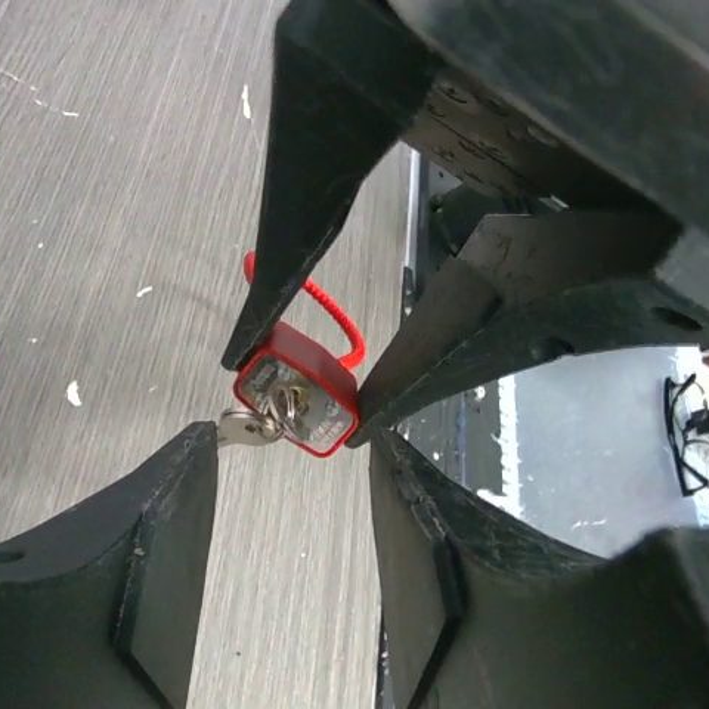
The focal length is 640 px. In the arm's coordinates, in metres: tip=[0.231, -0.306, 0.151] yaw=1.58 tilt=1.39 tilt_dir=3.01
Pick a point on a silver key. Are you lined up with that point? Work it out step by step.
Silver key: at (247, 429)
Where the gripper would land if it went straight down: (287, 434)
Error right in the image: about 0.001 m
Error up in the image: about 0.007 m
Image right, in the arm's axes = (cos(yaw), sin(yaw)) = (cos(1.58), sin(1.58)) = (-0.009, 1.000)
Image up, in the arm's axes = (-sin(yaw), cos(yaw)) = (-1.000, -0.009)
Move = error right * image right + error up * image up = 0.001 * (-0.009, 1.000) + 0.007 * (-1.000, -0.009) = (-0.007, 0.001) m
Goal = tip + move = (0.231, -0.306) + (-0.007, 0.001) = (0.224, -0.305) m
Length of the move = sqrt((-0.007)^2 + 0.001^2) = 0.007 m
Lined up (within 0.02 m)? 0.007 < 0.02, so yes
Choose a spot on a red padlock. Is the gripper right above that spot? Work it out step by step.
Red padlock: at (294, 372)
Where the gripper would land if it went straight down: (287, 434)
Error right in the image: about 0.009 m
Error up in the image: about 0.022 m
Image right, in the arm's axes = (cos(yaw), sin(yaw)) = (cos(1.58), sin(1.58)) = (-0.009, 1.000)
Image up, in the arm's axes = (-sin(yaw), cos(yaw)) = (-1.000, -0.009)
Move = error right * image right + error up * image up = 0.009 * (-0.009, 1.000) + 0.022 * (-1.000, -0.009) = (-0.022, 0.009) m
Goal = tip + move = (0.231, -0.306) + (-0.022, 0.009) = (0.209, -0.297) m
Length of the move = sqrt((-0.022)^2 + 0.009^2) = 0.024 m
Lined up (within 0.02 m)? 0.024 >= 0.02, so no
